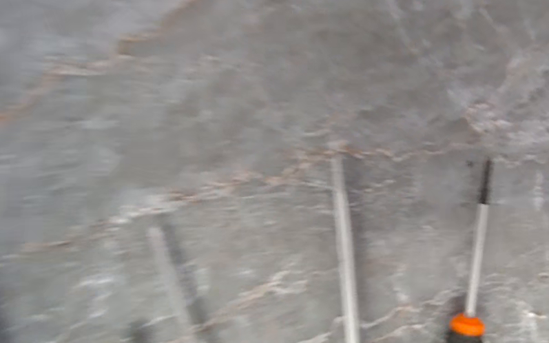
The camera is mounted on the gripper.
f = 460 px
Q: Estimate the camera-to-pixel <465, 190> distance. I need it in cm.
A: 14.5 cm
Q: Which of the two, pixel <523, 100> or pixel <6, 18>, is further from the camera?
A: Pixel <6, 18>
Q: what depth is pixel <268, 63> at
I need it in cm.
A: 15.7 cm
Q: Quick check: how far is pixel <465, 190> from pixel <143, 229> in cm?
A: 10.7 cm
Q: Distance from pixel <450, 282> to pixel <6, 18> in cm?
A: 16.3 cm
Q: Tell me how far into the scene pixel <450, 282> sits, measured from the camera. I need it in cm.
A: 14.6 cm
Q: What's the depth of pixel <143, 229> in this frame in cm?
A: 16.4 cm
